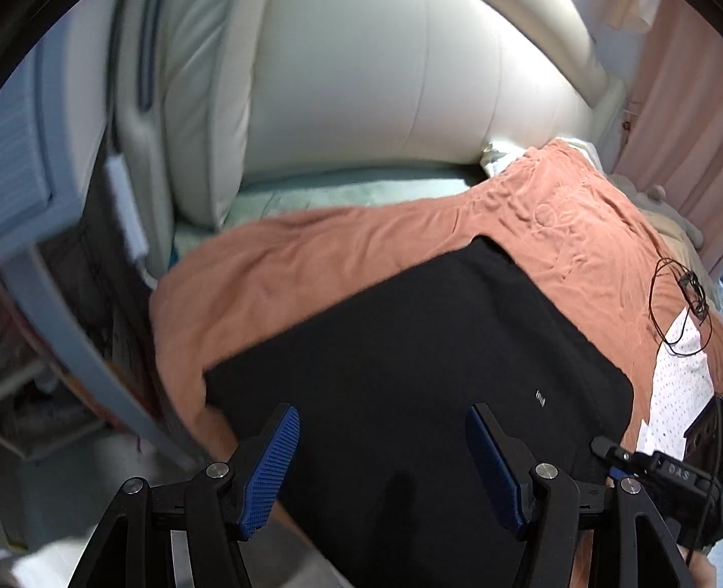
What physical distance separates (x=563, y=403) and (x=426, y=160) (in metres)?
0.456

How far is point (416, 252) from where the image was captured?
354 mm

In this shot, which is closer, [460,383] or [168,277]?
[460,383]

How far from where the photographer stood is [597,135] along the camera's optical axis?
1.039 metres

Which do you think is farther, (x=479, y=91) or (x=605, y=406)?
(x=479, y=91)

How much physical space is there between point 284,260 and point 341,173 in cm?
22.0

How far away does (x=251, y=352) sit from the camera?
0.171 m

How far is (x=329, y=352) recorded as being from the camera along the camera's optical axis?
181 mm

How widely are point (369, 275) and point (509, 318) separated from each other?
5.47 inches

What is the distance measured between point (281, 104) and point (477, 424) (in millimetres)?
336

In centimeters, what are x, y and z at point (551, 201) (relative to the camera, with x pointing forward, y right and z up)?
(52.5, 37.7, 19.7)

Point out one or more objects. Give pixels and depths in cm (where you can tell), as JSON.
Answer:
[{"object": "salmon bedspread", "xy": [327, 258], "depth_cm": 30.5}, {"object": "large black garment", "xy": [418, 380], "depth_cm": 18.1}, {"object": "white dotted cloth", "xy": [682, 390]}, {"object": "cream padded headboard", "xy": [378, 75], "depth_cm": 32.4}, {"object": "black cable", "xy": [677, 309]}]

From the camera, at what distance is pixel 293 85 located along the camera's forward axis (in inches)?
10.78

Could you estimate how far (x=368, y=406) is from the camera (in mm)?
160

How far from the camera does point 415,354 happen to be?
195 mm

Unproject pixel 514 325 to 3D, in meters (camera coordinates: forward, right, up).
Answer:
(0.249, 0.134, -0.026)

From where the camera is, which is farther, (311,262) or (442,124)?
(442,124)

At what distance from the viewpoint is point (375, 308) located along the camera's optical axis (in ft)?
0.716
